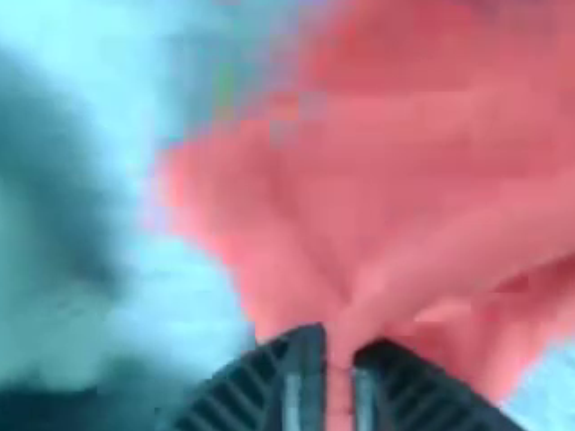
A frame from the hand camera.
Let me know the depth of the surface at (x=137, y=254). 7.9 inches
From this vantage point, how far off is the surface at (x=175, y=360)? 8.2 inches
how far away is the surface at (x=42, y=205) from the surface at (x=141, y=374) 1.9 inches
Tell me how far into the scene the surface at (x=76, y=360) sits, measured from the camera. 7.9 inches
